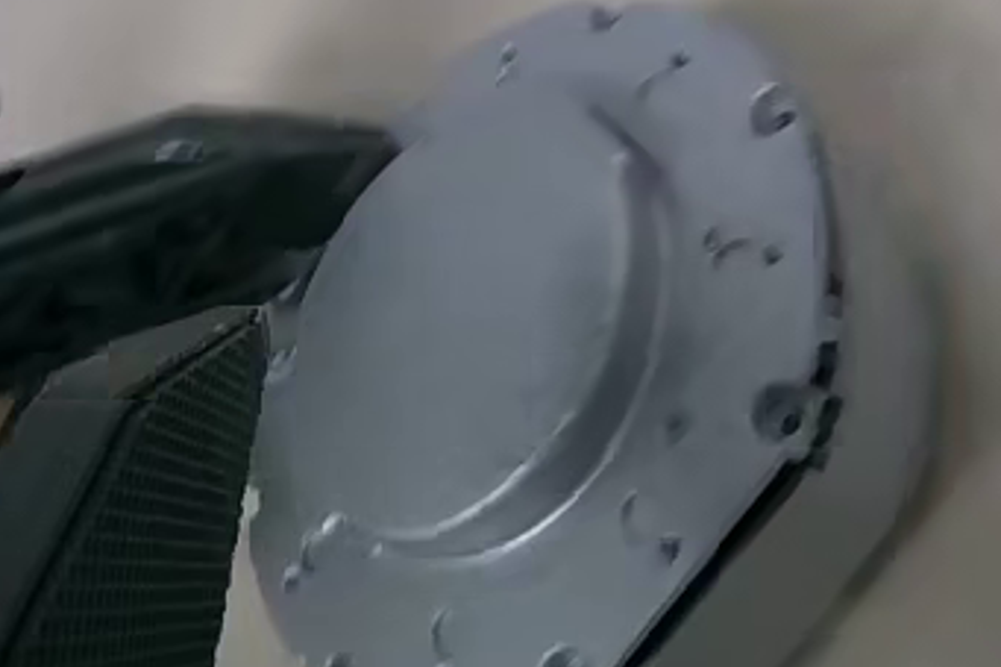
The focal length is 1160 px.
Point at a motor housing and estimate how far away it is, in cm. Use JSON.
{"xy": [782, 606], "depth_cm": 12.2}
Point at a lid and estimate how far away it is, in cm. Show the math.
Position in the image: (500, 301)
Opposite edges: (339, 229), (857, 574)
Span in pixels = √((857 - 339)² + (574 - 229)²) = 622 px
True span ≈ 7.5 cm
Distance from the camera = focal length · true span / span in pixels = 1160 · 7.5 / 622 = 14.0 cm
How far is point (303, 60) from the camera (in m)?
0.249
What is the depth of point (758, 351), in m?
0.114
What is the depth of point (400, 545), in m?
0.132
